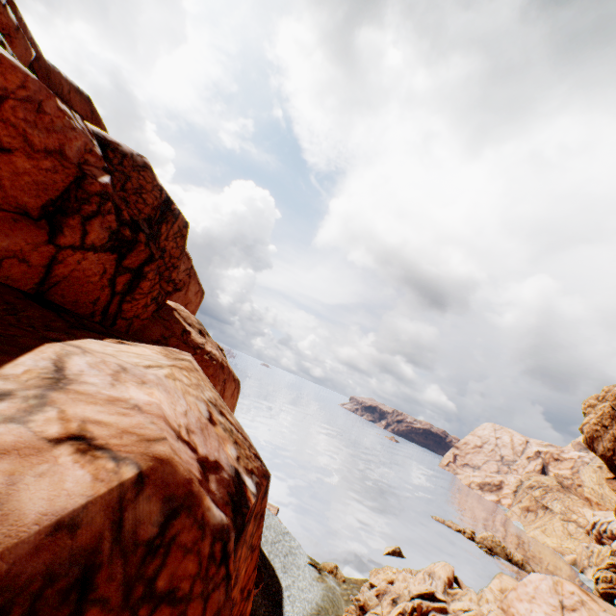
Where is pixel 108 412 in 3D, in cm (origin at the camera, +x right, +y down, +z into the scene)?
(-322, 169, 497)

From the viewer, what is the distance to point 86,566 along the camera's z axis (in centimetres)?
331

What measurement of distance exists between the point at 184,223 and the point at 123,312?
6.63 m

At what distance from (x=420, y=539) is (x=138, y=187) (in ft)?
193

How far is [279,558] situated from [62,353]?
29.7 m

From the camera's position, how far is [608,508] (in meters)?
76.7

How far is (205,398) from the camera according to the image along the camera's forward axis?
816 cm

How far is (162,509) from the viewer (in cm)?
421

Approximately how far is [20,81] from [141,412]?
9.63 meters

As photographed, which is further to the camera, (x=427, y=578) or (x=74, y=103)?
(x=427, y=578)

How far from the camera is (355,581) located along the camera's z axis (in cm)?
3009

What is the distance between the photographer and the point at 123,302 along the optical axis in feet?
46.4

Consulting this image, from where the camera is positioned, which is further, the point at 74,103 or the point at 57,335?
the point at 74,103

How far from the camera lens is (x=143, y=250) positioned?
13555mm

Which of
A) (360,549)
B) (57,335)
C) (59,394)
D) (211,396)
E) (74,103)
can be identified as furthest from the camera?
(360,549)

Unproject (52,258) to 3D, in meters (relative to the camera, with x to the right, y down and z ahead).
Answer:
(-8.35, -1.62, 10.06)

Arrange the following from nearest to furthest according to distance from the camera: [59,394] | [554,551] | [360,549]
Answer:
[59,394] → [360,549] → [554,551]

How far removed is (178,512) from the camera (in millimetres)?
4379

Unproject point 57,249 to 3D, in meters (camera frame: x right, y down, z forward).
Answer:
(-8.25, -1.92, 10.13)

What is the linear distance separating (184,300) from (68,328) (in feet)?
97.2

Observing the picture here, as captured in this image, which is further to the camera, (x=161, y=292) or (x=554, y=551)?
(x=554, y=551)

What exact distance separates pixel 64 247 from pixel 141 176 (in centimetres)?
580

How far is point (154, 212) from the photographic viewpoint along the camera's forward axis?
1460 cm
